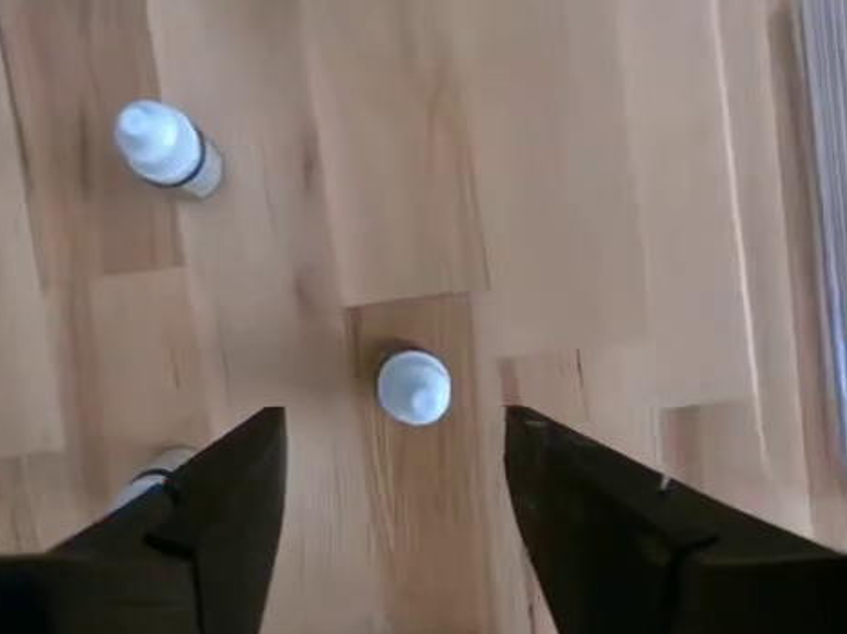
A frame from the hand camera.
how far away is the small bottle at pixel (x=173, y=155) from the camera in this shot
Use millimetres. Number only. 135
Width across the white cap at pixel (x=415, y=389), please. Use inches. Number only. 0.7
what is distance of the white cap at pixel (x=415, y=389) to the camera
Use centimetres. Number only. 14.1
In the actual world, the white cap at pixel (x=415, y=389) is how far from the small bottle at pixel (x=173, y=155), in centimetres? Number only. 7.9
